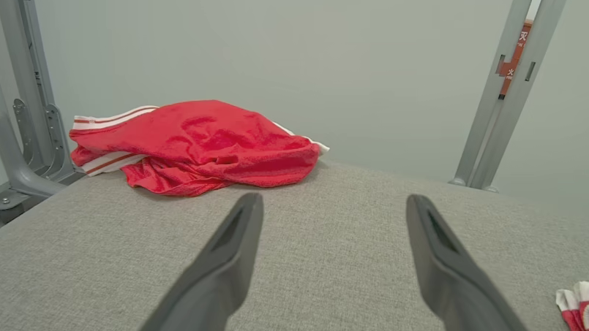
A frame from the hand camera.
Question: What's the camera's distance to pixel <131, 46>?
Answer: 806 millimeters

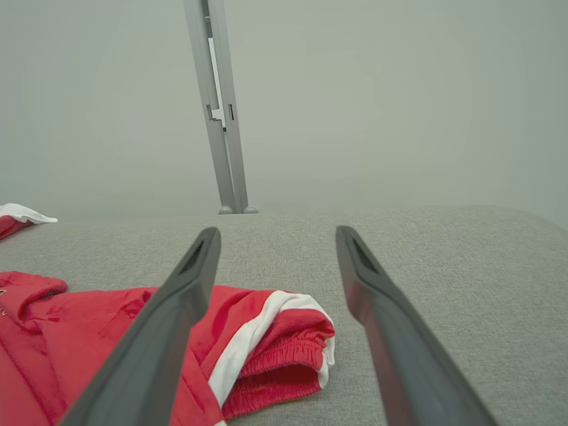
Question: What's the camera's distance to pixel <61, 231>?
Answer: 444 millimeters

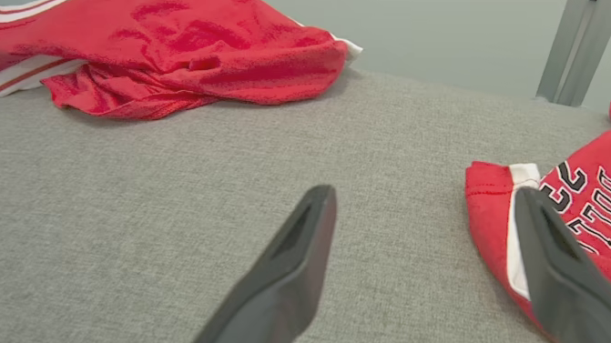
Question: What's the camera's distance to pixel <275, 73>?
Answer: 337 millimeters

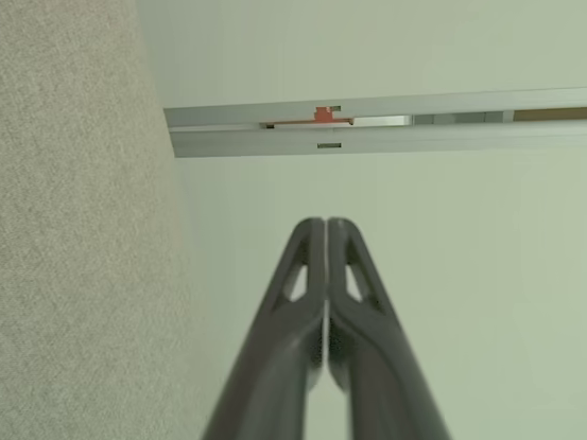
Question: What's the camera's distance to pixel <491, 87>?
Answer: 688 millimeters

